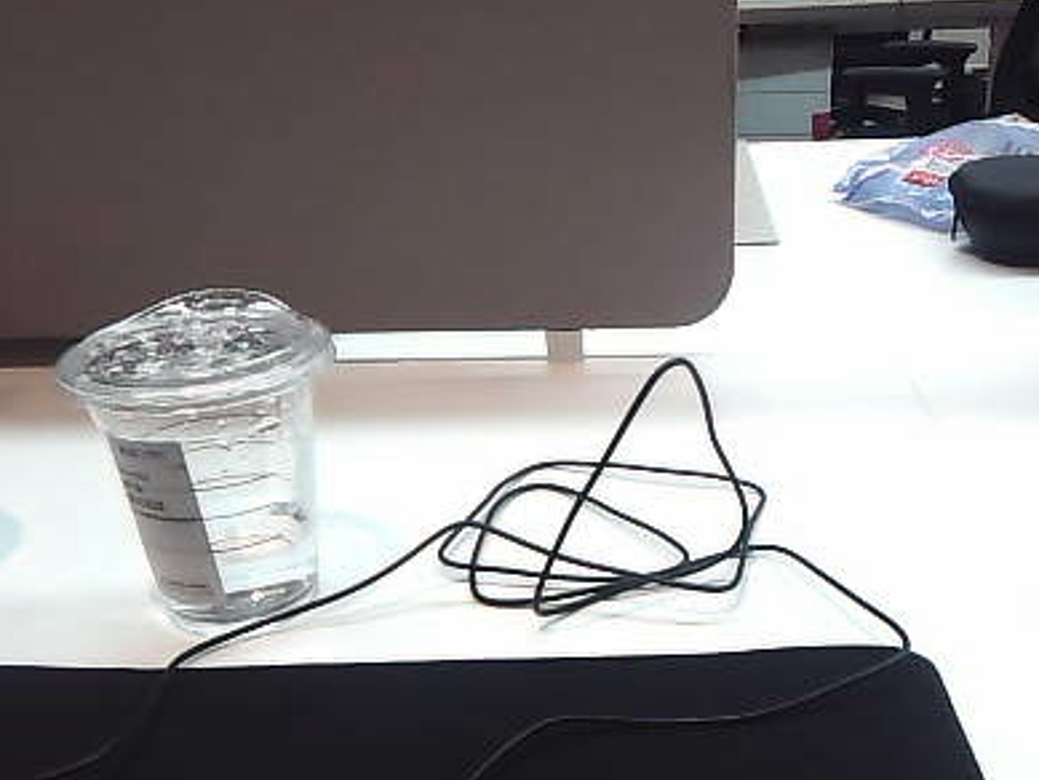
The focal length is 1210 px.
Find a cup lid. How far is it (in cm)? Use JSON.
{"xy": [212, 343], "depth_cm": 44.9}
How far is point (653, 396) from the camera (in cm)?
68.4
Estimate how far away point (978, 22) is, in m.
3.718
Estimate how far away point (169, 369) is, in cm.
43.2
